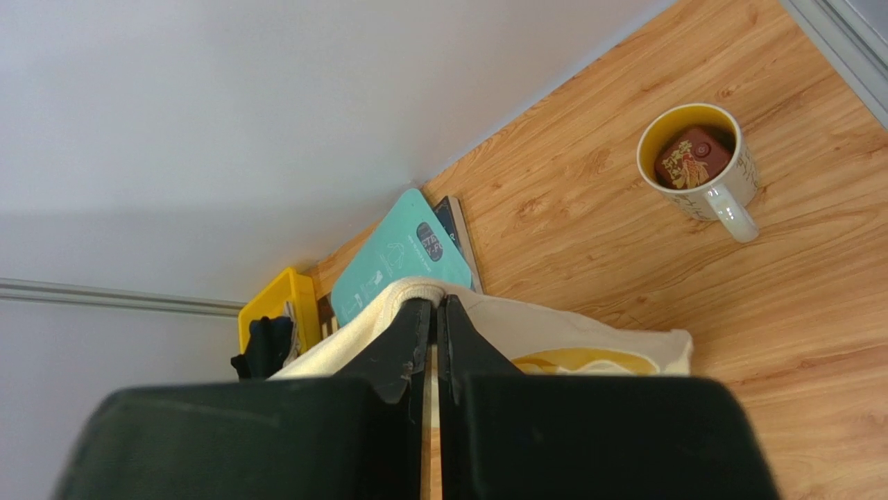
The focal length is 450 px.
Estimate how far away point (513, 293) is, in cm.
65.0
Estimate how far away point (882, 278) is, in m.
0.40
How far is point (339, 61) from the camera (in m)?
0.55
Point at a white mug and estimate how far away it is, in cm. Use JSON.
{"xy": [713, 202], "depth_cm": 39.9}
